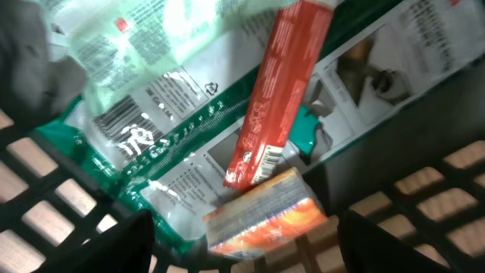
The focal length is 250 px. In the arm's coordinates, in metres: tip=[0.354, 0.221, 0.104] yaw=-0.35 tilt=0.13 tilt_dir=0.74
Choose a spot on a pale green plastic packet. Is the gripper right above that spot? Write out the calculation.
Pale green plastic packet: pixel (135, 37)
Spot straight below the gripper: (236, 153)
Gap right in the image ≈ -0.054 m
Gap up in the image ≈ 0.069 m
Image right, in the arm's axes = (cos(yaw), sin(yaw)) = (cos(-0.35), sin(-0.35)) = (0.939, -0.343)
Image up, in the arm's axes = (-sin(yaw), cos(yaw)) = (0.343, 0.939)
Move = gap right · image right + gap up · image up = -0.054 · (0.939, -0.343) + 0.069 · (0.343, 0.939) = (-0.027, 0.083) m
Goal = tip + move = (0.354, 0.221) + (-0.027, 0.083) = (0.327, 0.304) m
Length of the move = √((-0.027)² + 0.083²) = 0.087 m
Lined up (within 0.02 m)? 0.087 ≥ 0.02, so no
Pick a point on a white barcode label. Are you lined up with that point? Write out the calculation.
White barcode label: pixel (271, 155)
Spot straight below the gripper: (236, 153)
Gap right in the image ≈ 0.022 m
Gap up in the image ≈ 0.001 m
Image right, in the arm's axes = (cos(yaw), sin(yaw)) = (cos(-0.35), sin(-0.35)) = (0.939, -0.343)
Image up, in the arm's axes = (-sin(yaw), cos(yaw)) = (0.343, 0.939)
Move = gap right · image right + gap up · image up = 0.022 · (0.939, -0.343) + 0.001 · (0.343, 0.939) = (0.021, -0.007) m
Goal = tip + move = (0.354, 0.221) + (0.021, -0.007) = (0.375, 0.214) m
Length of the move = √(0.021² + (-0.007)²) = 0.022 m
Lined up (within 0.02 m)? 0.022 ≥ 0.02, so no
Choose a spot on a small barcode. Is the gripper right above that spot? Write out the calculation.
Small barcode: pixel (125, 125)
Spot straight below the gripper: (236, 153)
Gap right in the image ≈ -0.072 m
Gap up in the image ≈ 0.016 m
Image right, in the arm's axes = (cos(yaw), sin(yaw)) = (cos(-0.35), sin(-0.35)) = (0.939, -0.343)
Image up, in the arm's axes = (-sin(yaw), cos(yaw)) = (0.343, 0.939)
Move = gap right · image right + gap up · image up = -0.072 · (0.939, -0.343) + 0.016 · (0.343, 0.939) = (-0.062, 0.040) m
Goal = tip + move = (0.354, 0.221) + (-0.062, 0.040) = (0.292, 0.261) m
Length of the move = √((-0.062)² + 0.040²) = 0.074 m
Lined up (within 0.02 m)? 0.074 ≥ 0.02, so no
